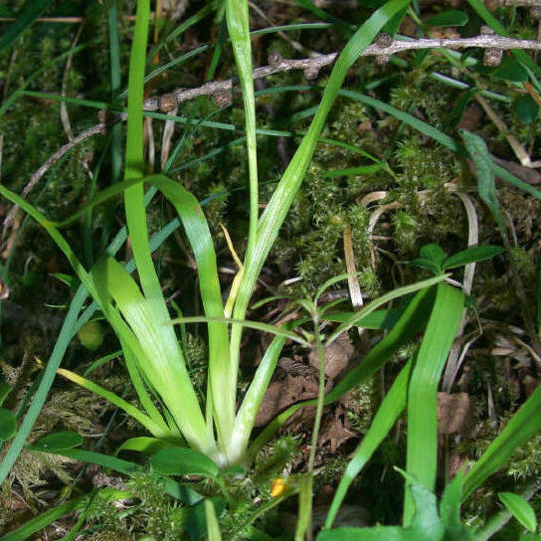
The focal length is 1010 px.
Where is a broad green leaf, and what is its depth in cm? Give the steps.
Pixel: (429, 391)
Opposite edges: (407, 522), (447, 283)
Span in the image = sqrt((447 - 407)**2 + (522 - 283)**2) = 242 px
Physical span ~ 7.6 cm
Depth = focal length * physical span / span in the image = 1010 * 7.6 / 242 = 31.7 cm
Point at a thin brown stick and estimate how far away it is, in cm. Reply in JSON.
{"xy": [306, 69], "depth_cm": 38.6}
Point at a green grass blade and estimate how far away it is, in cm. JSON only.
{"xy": [139, 113], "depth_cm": 33.8}
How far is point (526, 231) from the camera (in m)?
0.396
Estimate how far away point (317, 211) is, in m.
0.406
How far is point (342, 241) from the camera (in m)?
0.398
